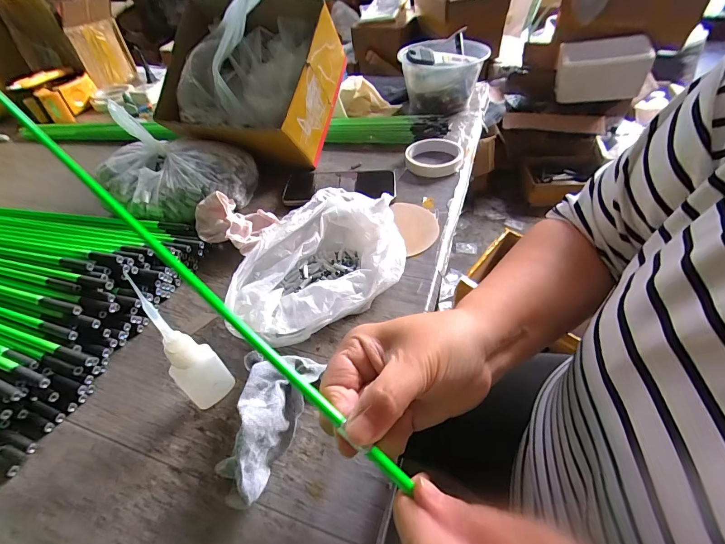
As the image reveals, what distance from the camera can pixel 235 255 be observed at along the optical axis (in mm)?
436

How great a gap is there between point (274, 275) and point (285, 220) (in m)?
0.07

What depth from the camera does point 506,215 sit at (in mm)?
1551

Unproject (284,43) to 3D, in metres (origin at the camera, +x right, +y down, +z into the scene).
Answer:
(-0.112, -0.330, 0.510)

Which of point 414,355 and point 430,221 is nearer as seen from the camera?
point 414,355

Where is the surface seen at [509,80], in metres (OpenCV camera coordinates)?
(0.618, -0.805, 1.484)

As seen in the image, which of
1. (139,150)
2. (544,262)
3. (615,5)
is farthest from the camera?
(615,5)

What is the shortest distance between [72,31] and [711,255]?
1.13 meters

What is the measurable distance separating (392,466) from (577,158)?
5.807 ft

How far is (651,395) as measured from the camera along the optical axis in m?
0.18

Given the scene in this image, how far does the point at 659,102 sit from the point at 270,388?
2.12 meters

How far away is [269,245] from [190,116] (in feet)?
0.94

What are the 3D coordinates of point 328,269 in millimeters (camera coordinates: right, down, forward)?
(-37, -3, 389)

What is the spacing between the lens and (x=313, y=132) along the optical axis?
0.53 meters

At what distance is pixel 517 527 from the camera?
5.76 inches

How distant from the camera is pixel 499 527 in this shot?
0.14m

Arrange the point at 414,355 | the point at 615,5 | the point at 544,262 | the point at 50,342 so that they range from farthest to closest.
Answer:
the point at 615,5
the point at 50,342
the point at 544,262
the point at 414,355

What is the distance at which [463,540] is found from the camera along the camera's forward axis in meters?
0.14

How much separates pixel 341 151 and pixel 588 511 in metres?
0.55

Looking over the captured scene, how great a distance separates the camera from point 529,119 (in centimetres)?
143.4

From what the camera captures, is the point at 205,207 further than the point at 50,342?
Yes

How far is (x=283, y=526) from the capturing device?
24.5 centimetres

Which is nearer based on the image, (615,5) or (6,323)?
(6,323)
